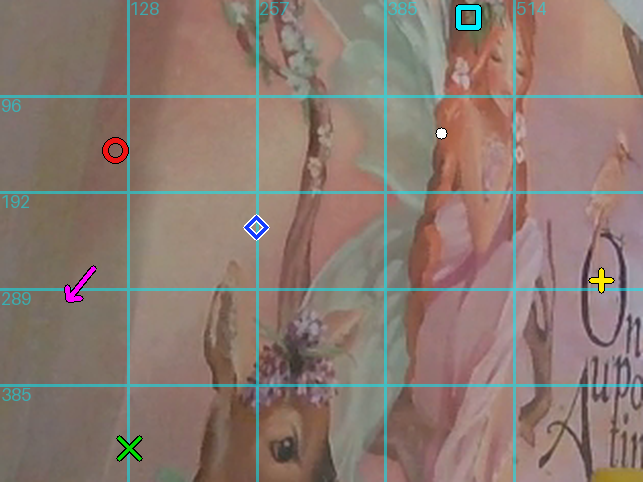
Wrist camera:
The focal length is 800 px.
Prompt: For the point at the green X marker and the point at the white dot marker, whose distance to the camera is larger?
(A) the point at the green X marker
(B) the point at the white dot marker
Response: B

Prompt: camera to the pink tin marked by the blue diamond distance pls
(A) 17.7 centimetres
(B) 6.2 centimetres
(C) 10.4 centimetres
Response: C

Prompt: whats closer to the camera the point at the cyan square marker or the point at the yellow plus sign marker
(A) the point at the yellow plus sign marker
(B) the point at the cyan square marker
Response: B

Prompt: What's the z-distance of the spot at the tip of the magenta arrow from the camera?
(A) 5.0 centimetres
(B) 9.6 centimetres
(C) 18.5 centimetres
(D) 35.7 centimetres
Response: B

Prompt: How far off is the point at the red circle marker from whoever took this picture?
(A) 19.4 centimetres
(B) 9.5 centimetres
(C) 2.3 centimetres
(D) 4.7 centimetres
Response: B

